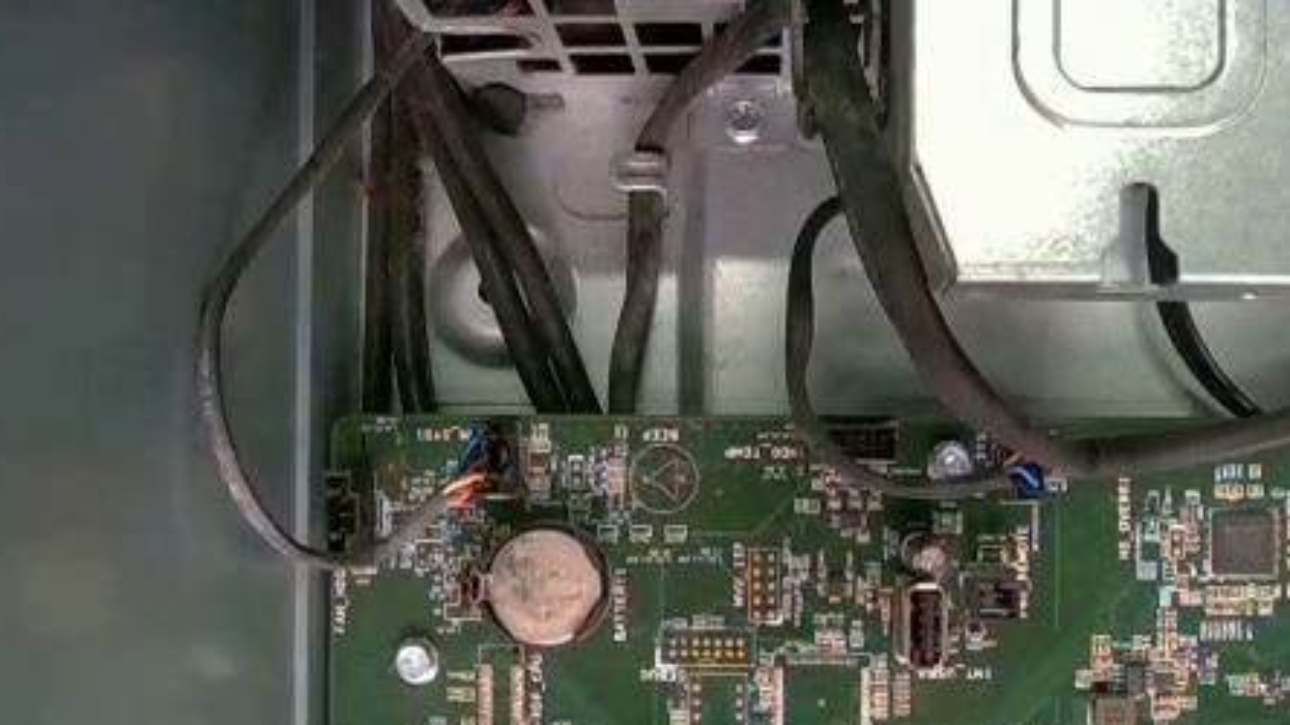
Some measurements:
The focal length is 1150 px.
[request] On the image's horizontal axis, does the coin battery at [543, 587] fall left or right of the metal drive cage at [1126, 30]? Format: JSON
[reply] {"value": "left"}
[request] Does the coin battery at [543, 587] measure narrower than 50 mm? Format: JSON
[reply] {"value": true}
[request] Direction in the image for moving the coin battery at [543, 587] to the metal drive cage at [1126, 30]? Answer up or down. Format: JSON
[reply] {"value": "up"}
[request] So to get the coin battery at [543, 587] to the metal drive cage at [1126, 30], are we moving it closer to the camera or farther from the camera? Format: JSON
[reply] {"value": "closer"}
